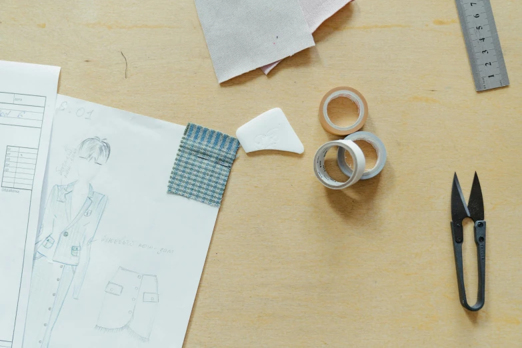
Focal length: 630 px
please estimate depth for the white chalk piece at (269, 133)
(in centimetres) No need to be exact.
51 cm
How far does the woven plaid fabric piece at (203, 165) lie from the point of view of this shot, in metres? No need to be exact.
0.51 m
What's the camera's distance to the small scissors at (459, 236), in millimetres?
509 mm
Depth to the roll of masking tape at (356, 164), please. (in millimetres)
479 mm
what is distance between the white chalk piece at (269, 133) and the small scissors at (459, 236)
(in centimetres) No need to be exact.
18 cm
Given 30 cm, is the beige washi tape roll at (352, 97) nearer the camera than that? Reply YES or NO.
NO
